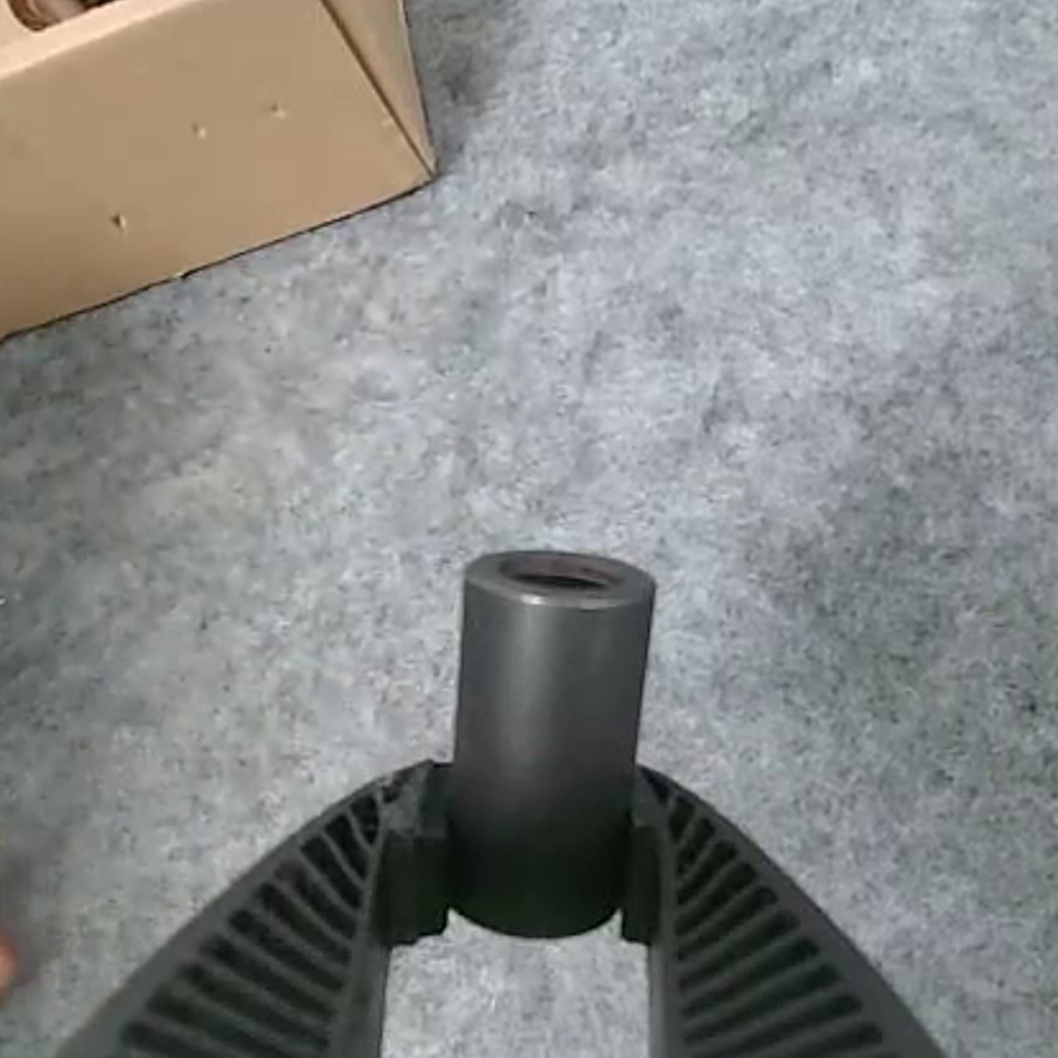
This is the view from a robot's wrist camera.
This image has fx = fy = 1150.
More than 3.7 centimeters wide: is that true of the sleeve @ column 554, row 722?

No

